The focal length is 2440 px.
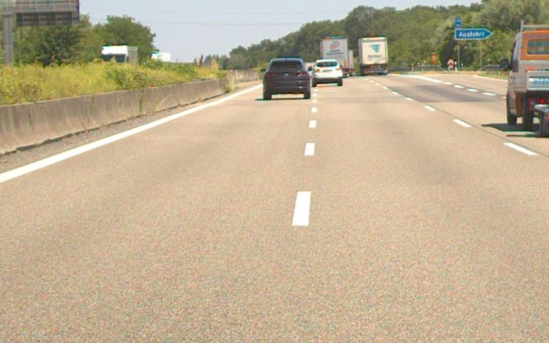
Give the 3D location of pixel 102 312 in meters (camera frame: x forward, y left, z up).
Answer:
(15.02, 1.05, -0.86)

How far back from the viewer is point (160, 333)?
45.7 ft

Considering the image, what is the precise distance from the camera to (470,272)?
58.4 feet

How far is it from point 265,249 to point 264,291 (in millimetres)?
3762

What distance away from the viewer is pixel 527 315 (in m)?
14.7

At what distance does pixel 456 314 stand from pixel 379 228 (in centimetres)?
755

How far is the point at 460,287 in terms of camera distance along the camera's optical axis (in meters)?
16.7

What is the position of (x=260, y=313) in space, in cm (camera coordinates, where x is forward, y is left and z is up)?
(1488, 8, -86)

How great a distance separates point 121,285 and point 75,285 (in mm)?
321

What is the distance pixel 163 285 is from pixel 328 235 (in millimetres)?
4659

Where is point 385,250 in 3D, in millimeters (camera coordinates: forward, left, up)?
(20018, -907, -640)

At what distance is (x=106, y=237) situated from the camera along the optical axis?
2107 centimetres

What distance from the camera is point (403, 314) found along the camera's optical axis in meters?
14.9

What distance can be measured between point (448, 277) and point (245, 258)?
2260 mm

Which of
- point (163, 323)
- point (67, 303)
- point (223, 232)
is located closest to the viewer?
point (163, 323)

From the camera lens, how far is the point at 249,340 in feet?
44.3

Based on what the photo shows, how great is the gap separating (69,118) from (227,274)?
2982 cm

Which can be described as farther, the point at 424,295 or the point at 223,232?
the point at 223,232

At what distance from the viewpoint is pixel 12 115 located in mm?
39232

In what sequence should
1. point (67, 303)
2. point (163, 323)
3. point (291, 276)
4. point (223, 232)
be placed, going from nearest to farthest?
point (163, 323) → point (67, 303) → point (291, 276) → point (223, 232)

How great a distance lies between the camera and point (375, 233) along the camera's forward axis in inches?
863

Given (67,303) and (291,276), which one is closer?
(67,303)
